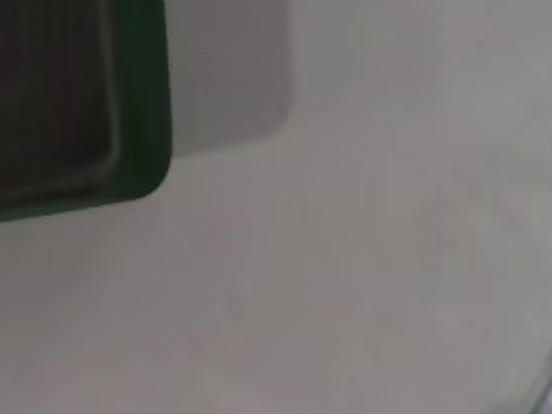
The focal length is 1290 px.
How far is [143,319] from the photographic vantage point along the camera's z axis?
0.986 ft

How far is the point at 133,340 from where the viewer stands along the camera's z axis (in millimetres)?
301

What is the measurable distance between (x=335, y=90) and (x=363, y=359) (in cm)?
6.0

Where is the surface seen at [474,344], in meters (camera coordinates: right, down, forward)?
(0.040, 0.028, 0.274)

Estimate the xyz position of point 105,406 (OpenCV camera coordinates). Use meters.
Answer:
(-0.039, 0.046, 0.300)

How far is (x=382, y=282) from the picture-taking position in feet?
0.93

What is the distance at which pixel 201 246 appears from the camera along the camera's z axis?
299 millimetres

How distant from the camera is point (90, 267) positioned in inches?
12.12

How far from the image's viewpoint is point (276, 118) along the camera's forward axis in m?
0.30

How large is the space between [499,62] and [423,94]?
1.8cm

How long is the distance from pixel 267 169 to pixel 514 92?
57mm

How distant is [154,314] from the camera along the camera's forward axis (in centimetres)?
30.0

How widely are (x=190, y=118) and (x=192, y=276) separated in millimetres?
38

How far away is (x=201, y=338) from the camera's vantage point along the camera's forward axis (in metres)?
0.29

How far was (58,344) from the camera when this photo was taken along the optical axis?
1.007ft

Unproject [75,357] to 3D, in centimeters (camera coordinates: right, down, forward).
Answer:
(-4.7, 3.6, 30.5)
